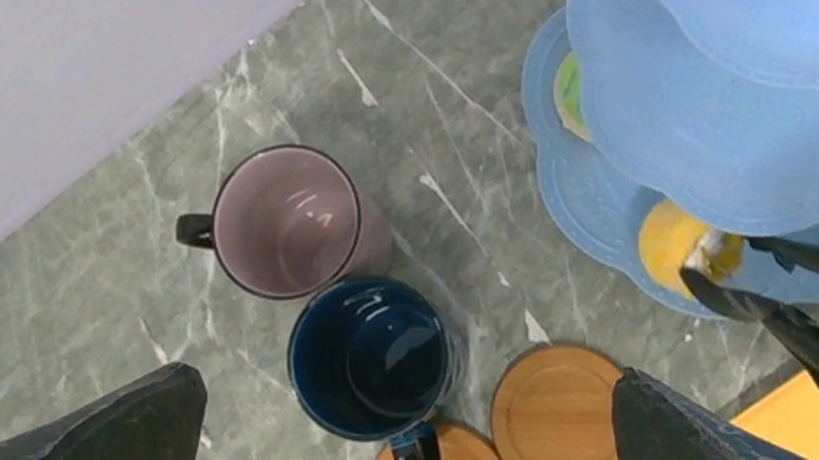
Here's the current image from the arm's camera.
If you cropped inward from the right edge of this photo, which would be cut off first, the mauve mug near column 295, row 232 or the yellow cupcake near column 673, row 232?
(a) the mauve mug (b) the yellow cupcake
(b)
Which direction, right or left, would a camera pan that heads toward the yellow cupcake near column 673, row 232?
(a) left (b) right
(b)
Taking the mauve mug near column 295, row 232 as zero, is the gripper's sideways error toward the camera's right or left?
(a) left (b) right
(b)
